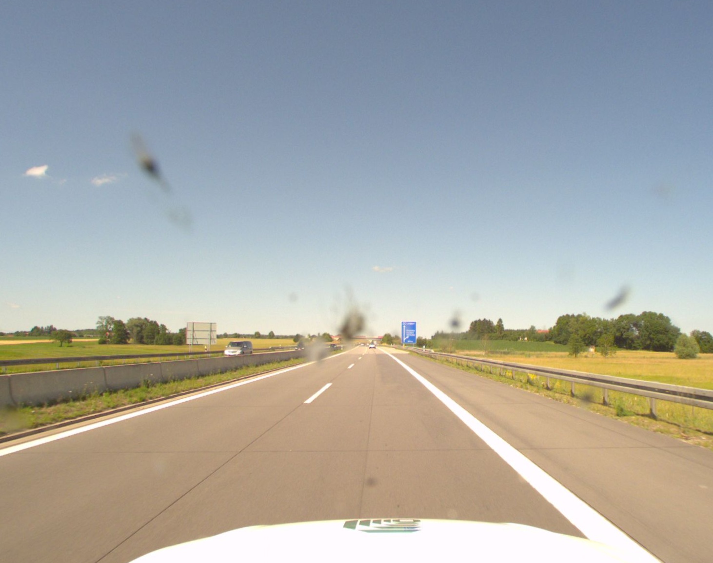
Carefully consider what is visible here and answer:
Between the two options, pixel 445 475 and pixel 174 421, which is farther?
pixel 174 421

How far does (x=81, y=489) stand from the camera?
16.3ft

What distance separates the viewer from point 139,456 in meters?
6.41

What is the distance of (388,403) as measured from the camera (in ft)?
38.0

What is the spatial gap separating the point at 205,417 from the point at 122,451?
3122 millimetres

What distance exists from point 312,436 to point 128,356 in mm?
33986

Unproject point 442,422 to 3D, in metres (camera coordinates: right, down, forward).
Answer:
(1.63, 2.65, 8.64)

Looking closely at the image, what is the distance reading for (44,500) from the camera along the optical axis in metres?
4.59

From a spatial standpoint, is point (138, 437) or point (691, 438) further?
point (138, 437)

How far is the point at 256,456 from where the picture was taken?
20.5ft

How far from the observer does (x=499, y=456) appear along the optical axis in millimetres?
6086

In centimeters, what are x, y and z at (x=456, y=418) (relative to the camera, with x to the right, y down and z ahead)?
(200, 270, 907)

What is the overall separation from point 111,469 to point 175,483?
132cm

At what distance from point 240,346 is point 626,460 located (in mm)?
48503

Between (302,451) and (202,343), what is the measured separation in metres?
57.0

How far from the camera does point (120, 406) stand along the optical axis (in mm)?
12028

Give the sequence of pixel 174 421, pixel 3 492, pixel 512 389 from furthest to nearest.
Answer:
pixel 512 389
pixel 174 421
pixel 3 492

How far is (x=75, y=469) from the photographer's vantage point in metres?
5.83

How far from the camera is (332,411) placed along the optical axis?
10.4m

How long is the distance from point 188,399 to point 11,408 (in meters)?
4.46

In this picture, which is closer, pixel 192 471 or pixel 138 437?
pixel 192 471

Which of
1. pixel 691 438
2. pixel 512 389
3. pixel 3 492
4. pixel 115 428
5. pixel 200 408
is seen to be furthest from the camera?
pixel 512 389

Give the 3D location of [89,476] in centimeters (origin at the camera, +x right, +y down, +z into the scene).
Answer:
(-317, 230, 551)
